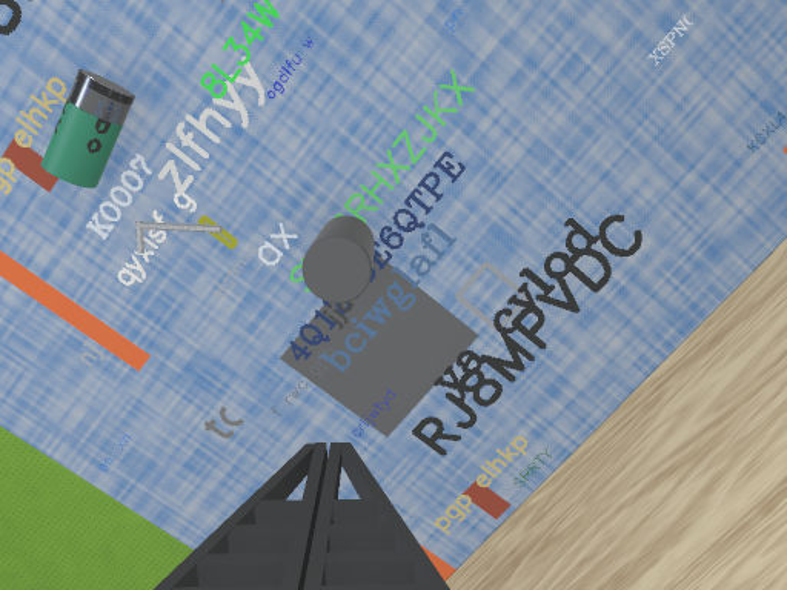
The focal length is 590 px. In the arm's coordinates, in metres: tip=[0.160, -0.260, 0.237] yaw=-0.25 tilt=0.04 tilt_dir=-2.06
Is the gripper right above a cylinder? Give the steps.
Cylinder: at (340, 260)
Spot straight below the gripper: (360, 275)
Offset right in the image ~ -0.009 m
Offset up in the image ~ 0.007 m
Image right, in the arm's axes = (cos(yaw), sin(yaw)) = (cos(-0.25), sin(-0.25)) = (0.969, -0.247)
Image up, in the arm's axes = (-sin(yaw), cos(yaw)) = (0.247, 0.969)
Move = offset right * image right + offset up * image up = -0.009 * (0.969, -0.247) + 0.007 * (0.247, 0.969) = (-0.007, 0.009) m
Target = tip + move = (0.160, -0.260) + (-0.007, 0.009) = (0.153, -0.251) m
Distance to move = sqrt((-0.007)**2 + 0.009**2) = 0.011 m
Lined up (within 0.02 m)? 0.011 < 0.02, so yes
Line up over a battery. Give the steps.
Battery: at (86, 129)
Spot straight below the gripper: (360, 275)
Offset right in the image ~ -0.129 m
Offset up in the image ~ 0.061 m
Image right, in the arm's axes = (cos(yaw), sin(yaw)) = (cos(-0.25), sin(-0.25)) = (0.969, -0.247)
Image up, in the arm's axes = (-sin(yaw), cos(yaw)) = (0.247, 0.969)
Move = offset right * image right + offset up * image up = -0.129 * (0.969, -0.247) + 0.061 * (0.247, 0.969) = (-0.110, 0.091) m
Target = tip + move = (0.160, -0.260) + (-0.110, 0.091) = (0.050, -0.169) m
Distance to move = sqrt((-0.110)**2 + 0.091**2) = 0.143 m
Already lined up (within 0.02 m)? 0.143 >= 0.02, so no
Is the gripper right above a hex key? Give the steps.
Hex key: at (169, 228)
Spot straight below the gripper: (360, 275)
Offset right in the image ~ -0.103 m
Offset up in the image ~ 0.012 m
Image right, in the arm's axes = (cos(yaw), sin(yaw)) = (cos(-0.25), sin(-0.25)) = (0.969, -0.247)
Image up, in the arm's axes = (-sin(yaw), cos(yaw)) = (0.247, 0.969)
Move = offset right * image right + offset up * image up = -0.103 * (0.969, -0.247) + 0.012 * (0.247, 0.969) = (-0.097, 0.037) m
Target = tip + move = (0.160, -0.260) + (-0.097, 0.037) = (0.063, -0.223) m
Distance to move = sqrt((-0.097)**2 + 0.037**2) = 0.104 m
Lined up (within 0.02 m)? 0.104 >= 0.02, so no
